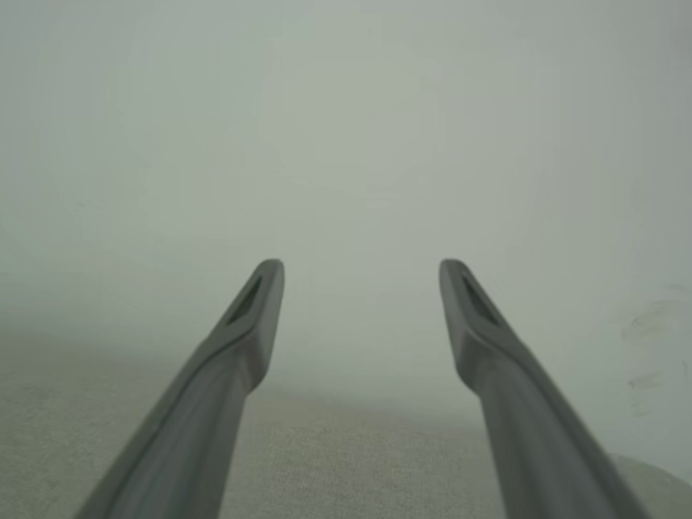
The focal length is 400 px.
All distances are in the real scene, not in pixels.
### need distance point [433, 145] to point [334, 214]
16.3 centimetres

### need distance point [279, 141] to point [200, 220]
17.3 centimetres

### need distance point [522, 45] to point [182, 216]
52.4 centimetres

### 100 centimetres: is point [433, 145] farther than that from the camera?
no

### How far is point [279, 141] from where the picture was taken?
55.0 centimetres

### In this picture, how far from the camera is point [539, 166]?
49.6 centimetres

